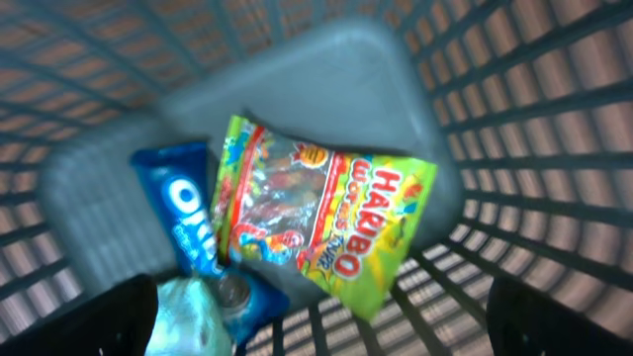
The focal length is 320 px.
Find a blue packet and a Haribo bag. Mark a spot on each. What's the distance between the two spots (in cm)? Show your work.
Blue packet: at (170, 167), depth ≈ 26.6 cm
Haribo bag: at (317, 208), depth ≈ 28.3 cm
Offset across the image ≈ 12.7 cm
Depth offset = 28.3 - 26.6 = 1.7 cm
Distance = sqrt(offset across the image^2 + depth offset^2) = sqrt(12.7^2 + 1.7^2) = 12.8 cm
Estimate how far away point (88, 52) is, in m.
0.19
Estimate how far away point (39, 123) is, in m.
0.24
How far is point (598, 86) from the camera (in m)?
0.16
